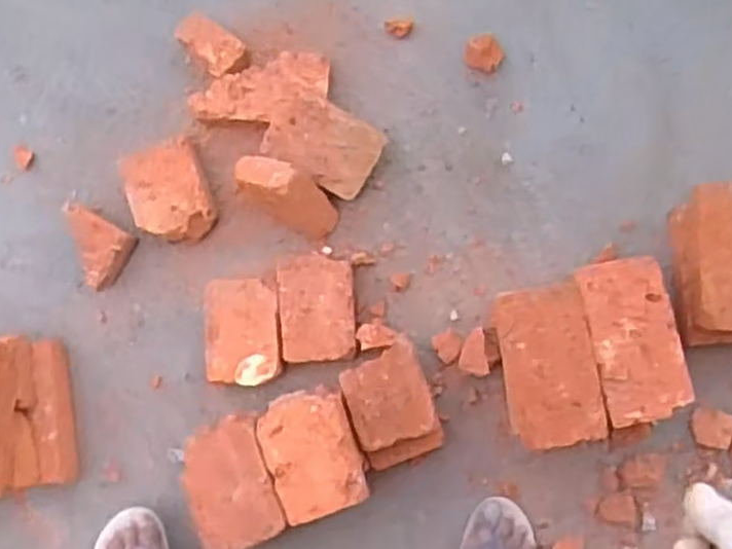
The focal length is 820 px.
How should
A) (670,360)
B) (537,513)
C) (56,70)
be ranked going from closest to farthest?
1. (670,360)
2. (537,513)
3. (56,70)

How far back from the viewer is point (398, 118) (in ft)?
3.965

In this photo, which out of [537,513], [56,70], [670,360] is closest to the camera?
[670,360]

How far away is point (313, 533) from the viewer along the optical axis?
45.19 inches

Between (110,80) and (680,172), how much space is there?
841mm

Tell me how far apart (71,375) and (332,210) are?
0.454 meters

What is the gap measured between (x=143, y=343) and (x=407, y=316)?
15.34 inches

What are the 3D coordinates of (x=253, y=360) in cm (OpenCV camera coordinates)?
(-15.4, 11.8, 113.0)

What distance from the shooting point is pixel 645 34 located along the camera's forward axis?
3.834 ft

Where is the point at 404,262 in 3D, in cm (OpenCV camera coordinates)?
(5.6, -1.7, 117.7)

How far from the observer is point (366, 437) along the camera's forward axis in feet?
3.480

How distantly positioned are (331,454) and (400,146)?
46.6 cm

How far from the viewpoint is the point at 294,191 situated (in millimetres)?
1110

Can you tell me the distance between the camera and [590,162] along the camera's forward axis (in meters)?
1.150

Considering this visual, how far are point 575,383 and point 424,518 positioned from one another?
31.1 cm

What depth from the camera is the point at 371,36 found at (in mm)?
1211

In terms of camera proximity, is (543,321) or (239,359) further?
(239,359)

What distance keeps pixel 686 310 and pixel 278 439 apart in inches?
22.43

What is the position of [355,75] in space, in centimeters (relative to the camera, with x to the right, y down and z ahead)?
(-1.6, -29.6, 121.9)

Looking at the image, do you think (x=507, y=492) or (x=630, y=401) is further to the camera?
(x=507, y=492)

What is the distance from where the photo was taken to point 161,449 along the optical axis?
118.0 centimetres

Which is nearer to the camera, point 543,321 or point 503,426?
point 543,321

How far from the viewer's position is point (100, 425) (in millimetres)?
1204
